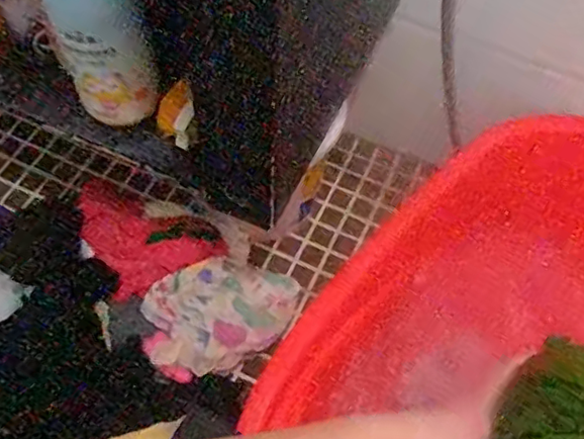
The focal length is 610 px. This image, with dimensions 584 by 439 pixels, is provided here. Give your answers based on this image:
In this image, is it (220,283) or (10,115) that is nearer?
(10,115)

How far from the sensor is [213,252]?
944 mm

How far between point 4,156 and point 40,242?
0.427 feet

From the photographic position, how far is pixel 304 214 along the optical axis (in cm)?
104.4

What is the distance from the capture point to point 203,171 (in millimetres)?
792

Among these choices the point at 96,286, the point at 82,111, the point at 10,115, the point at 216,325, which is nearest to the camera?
the point at 10,115

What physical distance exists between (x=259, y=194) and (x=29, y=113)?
0.337 metres

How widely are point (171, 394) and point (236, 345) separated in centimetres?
11.4

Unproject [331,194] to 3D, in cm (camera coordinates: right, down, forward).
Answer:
(7.4, -4.6, 113.2)

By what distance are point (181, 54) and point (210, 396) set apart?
0.493 m

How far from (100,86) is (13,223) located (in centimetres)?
17.6

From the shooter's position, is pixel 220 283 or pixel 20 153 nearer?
pixel 20 153

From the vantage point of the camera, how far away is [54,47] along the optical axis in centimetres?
56.6

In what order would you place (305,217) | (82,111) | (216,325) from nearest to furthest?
(82,111) < (216,325) < (305,217)

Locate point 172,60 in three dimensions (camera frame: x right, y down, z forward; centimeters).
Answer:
(-13.0, -17.3, 66.3)

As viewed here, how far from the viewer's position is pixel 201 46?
0.670 metres

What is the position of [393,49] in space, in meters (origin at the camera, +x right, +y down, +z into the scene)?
(0.183, -0.307, 1.099)

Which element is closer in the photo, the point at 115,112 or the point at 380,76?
the point at 115,112

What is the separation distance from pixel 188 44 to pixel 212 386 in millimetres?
489

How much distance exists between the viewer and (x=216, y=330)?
2.880 ft

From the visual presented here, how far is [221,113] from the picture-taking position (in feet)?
2.469

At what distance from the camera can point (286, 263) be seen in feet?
3.446

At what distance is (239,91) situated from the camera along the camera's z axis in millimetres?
747
